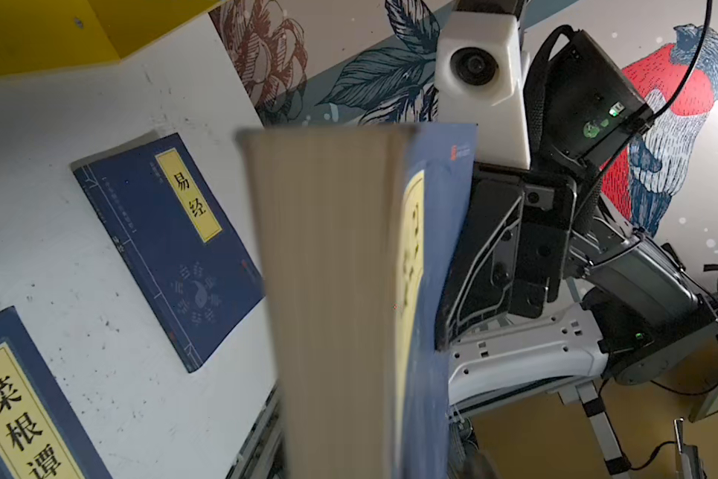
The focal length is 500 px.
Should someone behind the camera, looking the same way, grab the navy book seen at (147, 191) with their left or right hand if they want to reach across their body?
Right
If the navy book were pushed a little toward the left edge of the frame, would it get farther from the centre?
Yes
